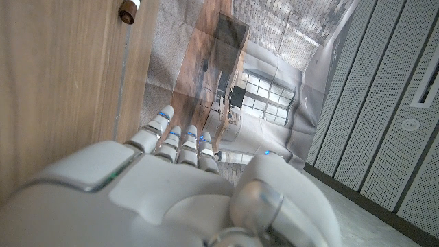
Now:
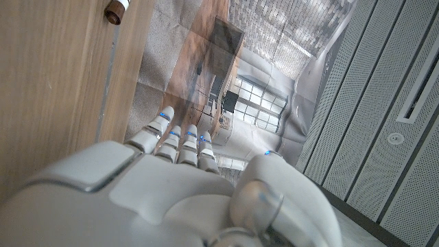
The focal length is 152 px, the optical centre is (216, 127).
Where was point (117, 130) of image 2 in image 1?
[130, 130]
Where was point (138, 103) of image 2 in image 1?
[147, 104]
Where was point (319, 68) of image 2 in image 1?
[326, 56]
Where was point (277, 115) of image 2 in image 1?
[285, 108]
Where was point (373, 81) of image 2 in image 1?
[383, 67]
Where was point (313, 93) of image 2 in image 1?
[322, 82]
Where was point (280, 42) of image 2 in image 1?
[286, 33]
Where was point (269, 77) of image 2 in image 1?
[276, 70]
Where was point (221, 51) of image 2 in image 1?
[227, 46]
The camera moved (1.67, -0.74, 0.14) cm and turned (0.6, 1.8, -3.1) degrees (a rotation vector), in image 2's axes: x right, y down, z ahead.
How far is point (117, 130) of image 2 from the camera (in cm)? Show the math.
Same point in image 1: (130, 130)
Lens distortion: small
Corrected for the turn = (130, 130) rotated by (-0.6, -1.8, 3.1) degrees = (123, 127)
Disparity in x = 123 − 117 = 6 px, too small to triangulate
Depth ≈ 40.5 cm
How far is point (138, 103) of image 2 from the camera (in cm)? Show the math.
Same point in image 1: (147, 104)
Lens distortion: small
Corrected for the turn = (147, 104) rotated by (-0.6, -1.8, 3.1) degrees = (143, 101)
Disparity in x = 143 − 138 = 5 px, too small to triangulate
Depth ≈ 51.8 cm
